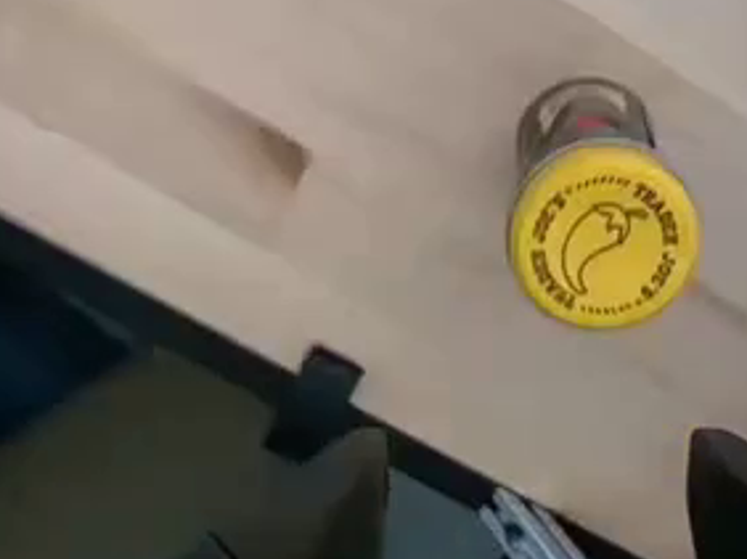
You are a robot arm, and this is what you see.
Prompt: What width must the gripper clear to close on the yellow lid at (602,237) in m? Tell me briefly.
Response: Close to 0.047 m.

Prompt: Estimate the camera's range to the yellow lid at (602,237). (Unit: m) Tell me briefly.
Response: Looks like 0.220 m.

